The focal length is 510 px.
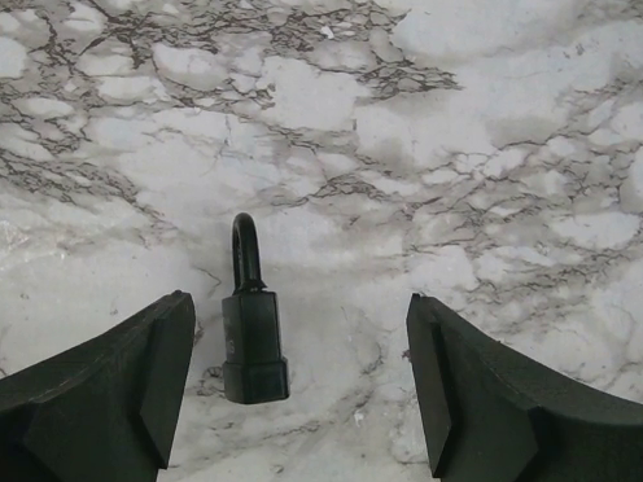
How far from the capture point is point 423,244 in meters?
0.306

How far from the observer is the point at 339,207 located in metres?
0.293

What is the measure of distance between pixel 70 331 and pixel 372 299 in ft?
0.525

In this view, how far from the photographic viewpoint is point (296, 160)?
0.946ft

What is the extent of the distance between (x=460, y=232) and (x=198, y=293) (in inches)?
6.34

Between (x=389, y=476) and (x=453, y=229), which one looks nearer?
(x=389, y=476)

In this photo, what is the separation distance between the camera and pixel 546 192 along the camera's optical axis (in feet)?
1.098

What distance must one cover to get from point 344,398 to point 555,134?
0.224m

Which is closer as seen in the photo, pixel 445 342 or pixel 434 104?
pixel 445 342

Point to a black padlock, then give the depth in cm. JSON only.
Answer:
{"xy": [253, 342], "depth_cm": 21.9}

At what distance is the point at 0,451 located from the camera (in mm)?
62

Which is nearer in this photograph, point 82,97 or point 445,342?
point 445,342

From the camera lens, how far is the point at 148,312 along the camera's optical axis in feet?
0.406

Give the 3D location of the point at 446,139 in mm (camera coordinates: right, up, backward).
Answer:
(78, 63, -317)

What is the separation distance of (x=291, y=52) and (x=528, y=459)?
268 mm

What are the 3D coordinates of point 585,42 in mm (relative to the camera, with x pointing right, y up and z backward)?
(186, 140, -355)

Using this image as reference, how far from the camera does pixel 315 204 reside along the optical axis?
28.9 cm

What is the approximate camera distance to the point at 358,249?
294 millimetres
